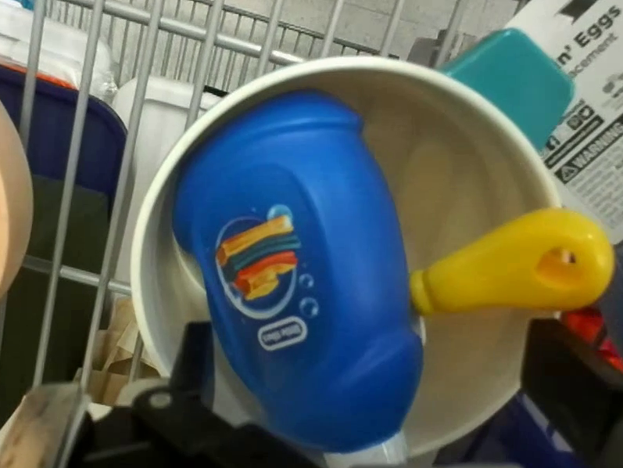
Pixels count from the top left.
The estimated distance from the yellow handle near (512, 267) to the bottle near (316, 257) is 5.2 centimetres.
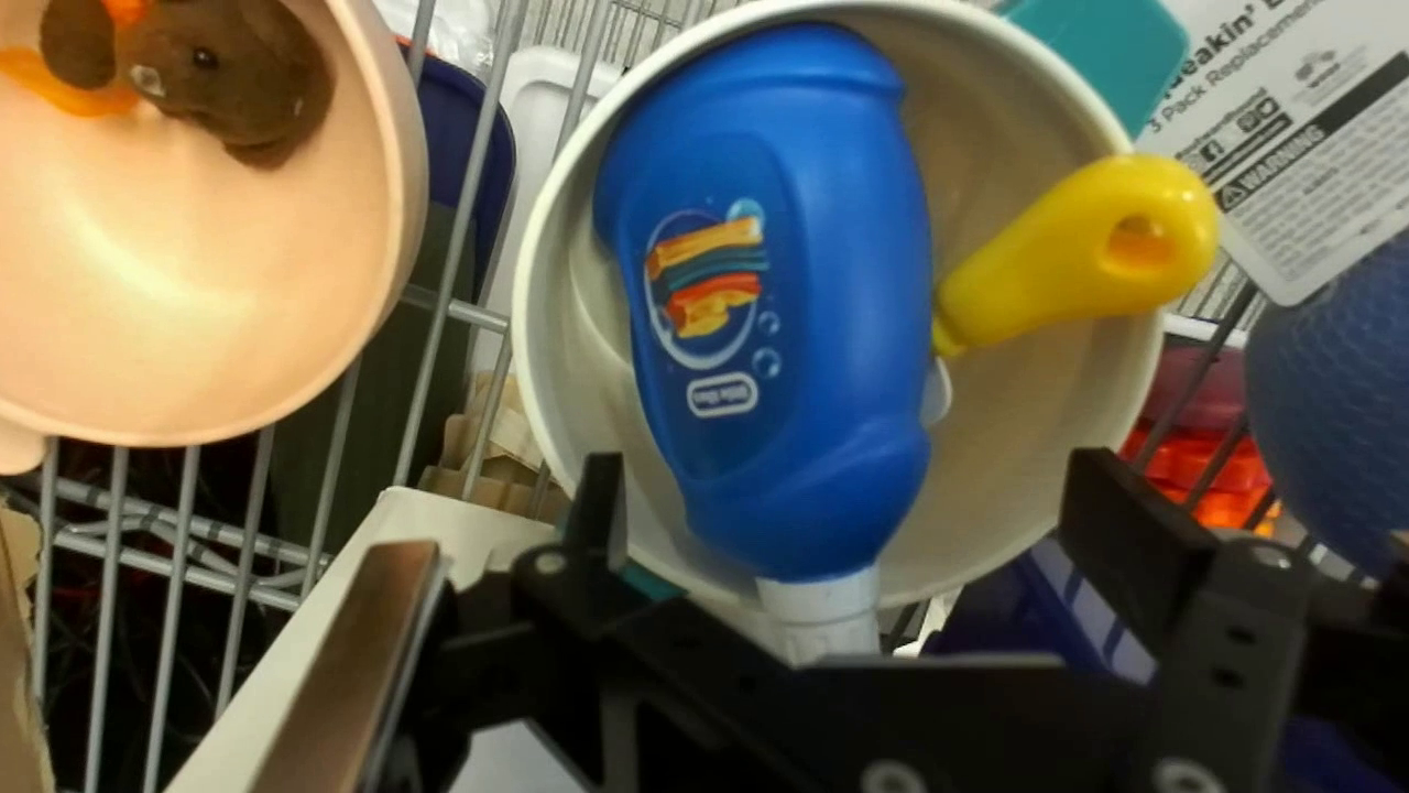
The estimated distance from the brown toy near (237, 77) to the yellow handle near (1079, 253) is 16.8 centimetres.
